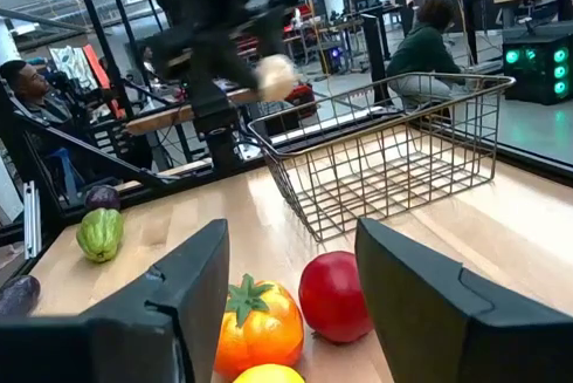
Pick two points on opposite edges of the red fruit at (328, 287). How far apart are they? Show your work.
Actual size: about 6.7 cm
Endpoints: (321, 256), (343, 342)
Size in pixels = sqrt((343 - 321)^2 + (342 - 256)^2) = 89 px
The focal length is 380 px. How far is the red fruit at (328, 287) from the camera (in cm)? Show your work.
Depth = focal length * actual size / size in pixels = 380 * 6.7 / 89 = 28.6 cm
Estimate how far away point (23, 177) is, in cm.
75.3
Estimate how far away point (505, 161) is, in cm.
50.7
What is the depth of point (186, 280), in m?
0.068
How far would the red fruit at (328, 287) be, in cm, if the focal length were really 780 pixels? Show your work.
Depth = focal length * actual size / size in pixels = 780 * 6.7 / 89 = 58.7 cm
